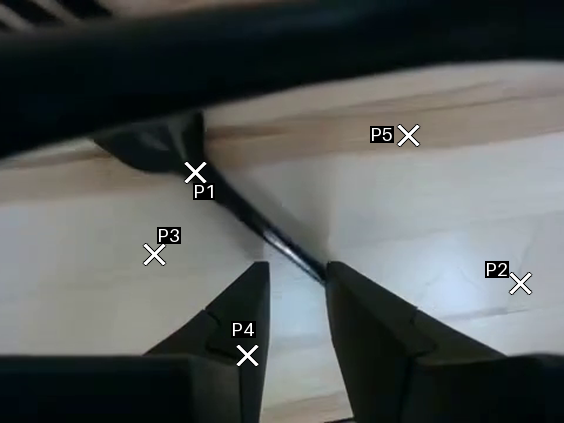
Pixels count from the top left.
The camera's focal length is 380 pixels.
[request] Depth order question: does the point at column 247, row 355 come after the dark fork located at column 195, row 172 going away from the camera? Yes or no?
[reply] no
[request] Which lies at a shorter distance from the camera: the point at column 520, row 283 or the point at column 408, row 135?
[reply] the point at column 408, row 135
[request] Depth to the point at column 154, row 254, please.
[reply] 11.7 centimetres
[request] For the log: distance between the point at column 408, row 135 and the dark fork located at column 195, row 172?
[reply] 6.1 centimetres
